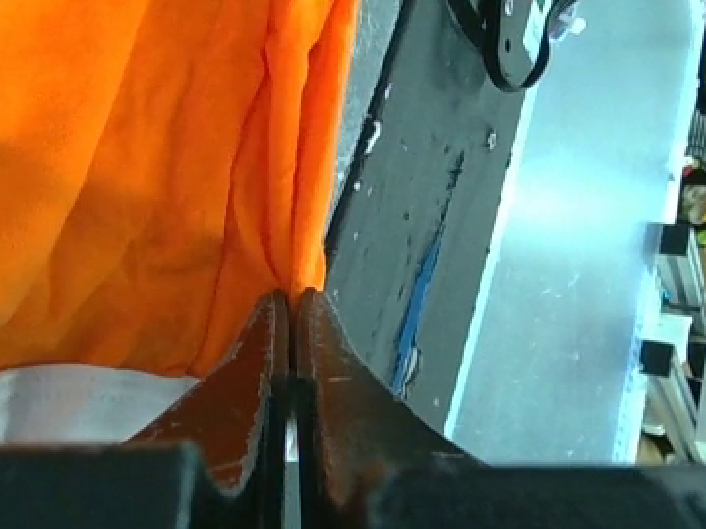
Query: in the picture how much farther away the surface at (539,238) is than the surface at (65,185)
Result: 273 mm.
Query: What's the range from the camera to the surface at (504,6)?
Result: 302 mm.
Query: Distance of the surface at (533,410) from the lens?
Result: 434 mm.
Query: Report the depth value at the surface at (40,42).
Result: 134 mm.
